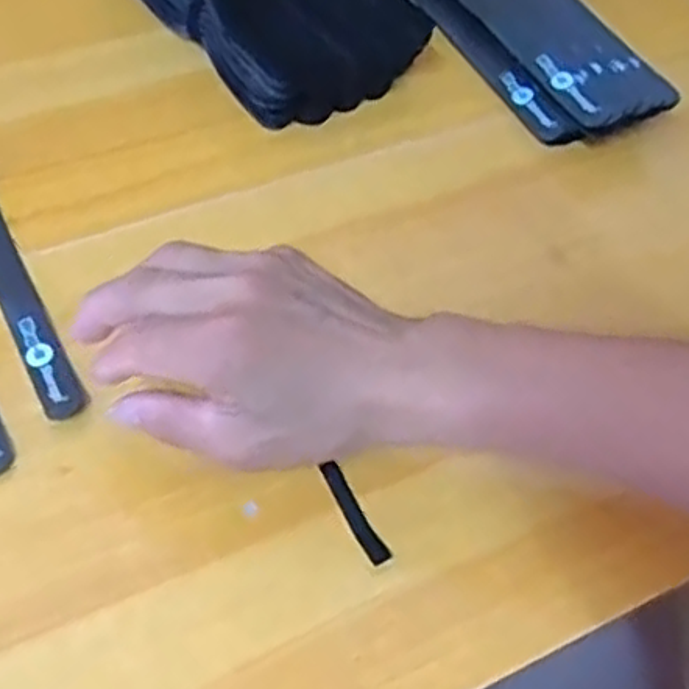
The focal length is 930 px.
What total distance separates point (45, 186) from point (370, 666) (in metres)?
0.320

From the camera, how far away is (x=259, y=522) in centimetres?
41.4

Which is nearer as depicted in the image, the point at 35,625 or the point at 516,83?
the point at 35,625

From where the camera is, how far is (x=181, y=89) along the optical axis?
0.582 meters

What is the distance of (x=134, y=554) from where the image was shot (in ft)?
1.328

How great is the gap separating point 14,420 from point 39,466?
3.0cm

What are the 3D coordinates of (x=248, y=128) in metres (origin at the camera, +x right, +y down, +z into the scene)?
(-0.060, -0.134, 0.570)

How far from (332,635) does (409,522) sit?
0.062 metres

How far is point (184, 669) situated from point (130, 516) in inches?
2.79

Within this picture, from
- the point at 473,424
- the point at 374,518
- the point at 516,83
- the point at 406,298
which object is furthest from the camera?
the point at 516,83

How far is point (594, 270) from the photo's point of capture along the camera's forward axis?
0.525 m

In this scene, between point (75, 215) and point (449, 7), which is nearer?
point (75, 215)

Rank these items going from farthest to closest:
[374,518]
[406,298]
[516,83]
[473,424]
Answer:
[516,83] → [406,298] → [374,518] → [473,424]

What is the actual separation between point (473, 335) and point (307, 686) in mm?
158

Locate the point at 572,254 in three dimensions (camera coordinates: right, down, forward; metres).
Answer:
(0.133, -0.052, 0.538)

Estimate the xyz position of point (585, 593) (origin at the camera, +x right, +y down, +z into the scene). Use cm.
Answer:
(10.6, 10.9, 41.1)

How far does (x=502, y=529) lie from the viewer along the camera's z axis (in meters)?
0.427

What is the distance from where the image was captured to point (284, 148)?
0.564 m

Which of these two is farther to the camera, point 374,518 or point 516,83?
point 516,83

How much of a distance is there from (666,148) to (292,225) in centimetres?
26.1

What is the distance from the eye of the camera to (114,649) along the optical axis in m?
0.385

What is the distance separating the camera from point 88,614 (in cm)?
39.1

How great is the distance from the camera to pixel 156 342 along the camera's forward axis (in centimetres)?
35.9
